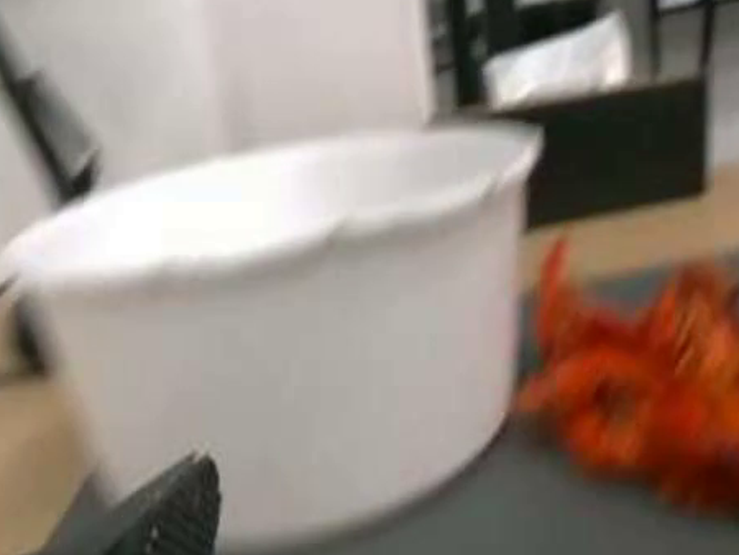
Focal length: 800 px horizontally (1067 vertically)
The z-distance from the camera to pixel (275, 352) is 276 mm.
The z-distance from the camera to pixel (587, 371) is 310 mm.
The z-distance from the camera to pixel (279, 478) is 293 mm.
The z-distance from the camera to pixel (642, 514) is 275 mm.
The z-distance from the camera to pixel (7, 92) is 632 mm.
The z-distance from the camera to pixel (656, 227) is 600 mm.
